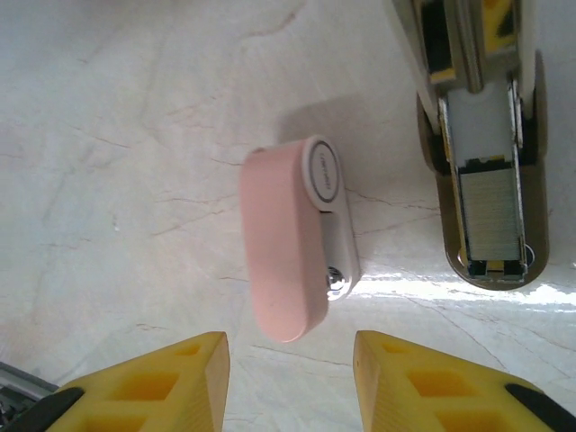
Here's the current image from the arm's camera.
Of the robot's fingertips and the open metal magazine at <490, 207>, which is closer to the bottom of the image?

The robot's fingertips are closer to the bottom edge than the open metal magazine at <490, 207>.

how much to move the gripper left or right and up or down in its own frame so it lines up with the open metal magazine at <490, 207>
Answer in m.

Shift 0.054 metres to the right and 0.033 metres up.

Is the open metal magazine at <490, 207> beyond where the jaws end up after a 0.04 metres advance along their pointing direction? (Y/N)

N

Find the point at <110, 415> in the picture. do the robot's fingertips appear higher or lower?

The robot's fingertips are higher in the picture.

